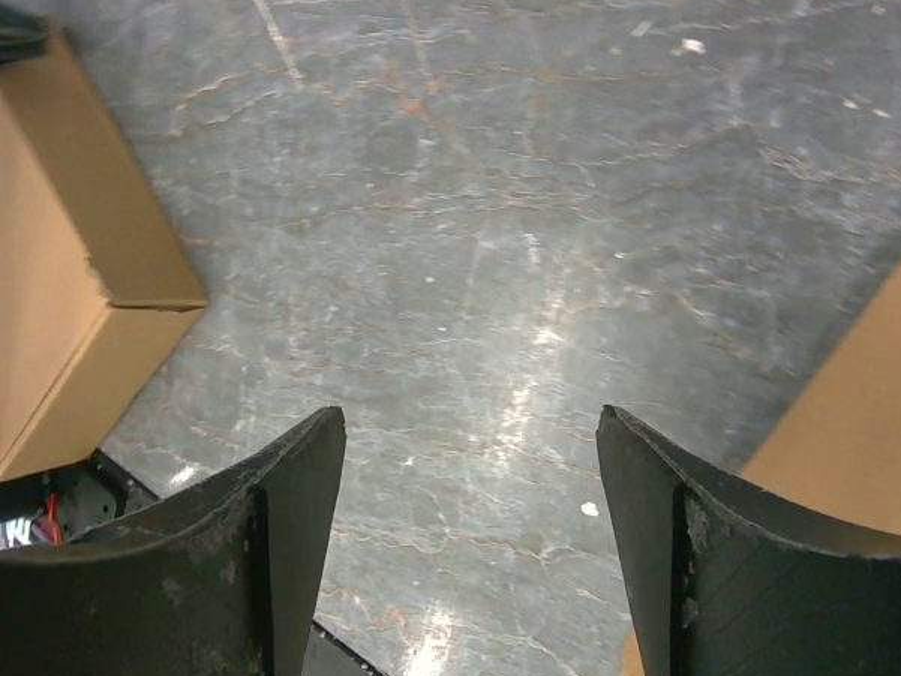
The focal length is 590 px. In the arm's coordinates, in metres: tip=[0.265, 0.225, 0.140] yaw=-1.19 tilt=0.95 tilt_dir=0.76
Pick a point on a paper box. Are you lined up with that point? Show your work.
Paper box: pixel (101, 291)
Going straight down, the gripper lands at: (600, 381)
Gap right in the image: about -0.264 m
Gap up in the image: about 0.046 m
Image right, in the arm's axes = (cos(yaw), sin(yaw)) = (cos(-1.19), sin(-1.19)) = (0.372, -0.928)
Image up, in the arm's axes = (-sin(yaw), cos(yaw)) = (0.928, 0.372)
Move = gap right * image right + gap up * image up = -0.264 * (0.372, -0.928) + 0.046 * (0.928, 0.372) = (-0.056, 0.262) m
New position = tip + move = (0.265, 0.225) + (-0.056, 0.262) = (0.209, 0.487) m
Distance to move = sqrt((-0.056)^2 + 0.262^2) = 0.268 m
Lined up (within 0.02 m)? 0.268 >= 0.02, so no
